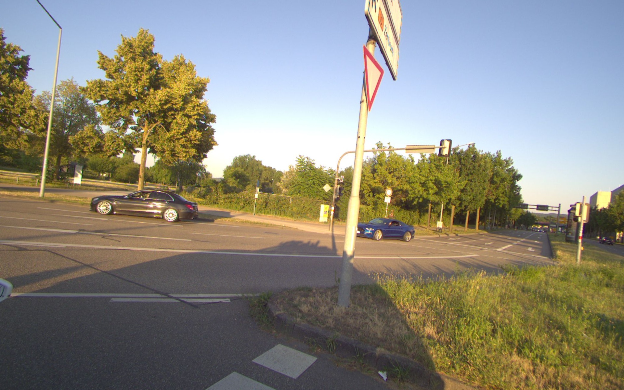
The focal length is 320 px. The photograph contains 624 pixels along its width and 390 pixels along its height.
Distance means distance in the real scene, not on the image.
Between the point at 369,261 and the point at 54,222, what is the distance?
405 inches

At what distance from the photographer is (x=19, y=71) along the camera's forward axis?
816 inches

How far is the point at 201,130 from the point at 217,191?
13.2 meters

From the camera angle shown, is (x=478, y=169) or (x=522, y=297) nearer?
(x=522, y=297)

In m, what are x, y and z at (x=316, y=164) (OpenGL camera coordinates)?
(0.28, 3.81, -32.30)

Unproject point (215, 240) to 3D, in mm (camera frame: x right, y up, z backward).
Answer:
(-3382, -1212, -11116)

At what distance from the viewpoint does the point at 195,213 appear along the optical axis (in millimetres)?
15102

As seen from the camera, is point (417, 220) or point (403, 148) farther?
point (417, 220)

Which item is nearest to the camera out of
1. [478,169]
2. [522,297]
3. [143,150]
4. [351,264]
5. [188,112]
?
[522,297]

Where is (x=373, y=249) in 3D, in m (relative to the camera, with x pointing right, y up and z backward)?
(2.71, -1.95, -14.34)

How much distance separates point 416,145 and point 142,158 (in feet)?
55.4

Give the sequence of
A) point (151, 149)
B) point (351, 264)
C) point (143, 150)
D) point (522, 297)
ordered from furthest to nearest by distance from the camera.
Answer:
point (151, 149)
point (143, 150)
point (351, 264)
point (522, 297)

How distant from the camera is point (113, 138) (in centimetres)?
1927

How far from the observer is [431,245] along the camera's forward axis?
63.9 feet

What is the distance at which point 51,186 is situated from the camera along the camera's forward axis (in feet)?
88.3

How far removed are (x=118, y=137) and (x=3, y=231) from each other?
1407cm

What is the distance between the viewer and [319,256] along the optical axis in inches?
399

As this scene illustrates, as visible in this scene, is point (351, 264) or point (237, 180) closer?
point (351, 264)

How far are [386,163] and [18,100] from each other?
28983 millimetres

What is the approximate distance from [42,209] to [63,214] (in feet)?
6.44

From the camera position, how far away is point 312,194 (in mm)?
31417

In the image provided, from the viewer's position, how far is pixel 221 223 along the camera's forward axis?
1847 centimetres

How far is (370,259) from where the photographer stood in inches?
412
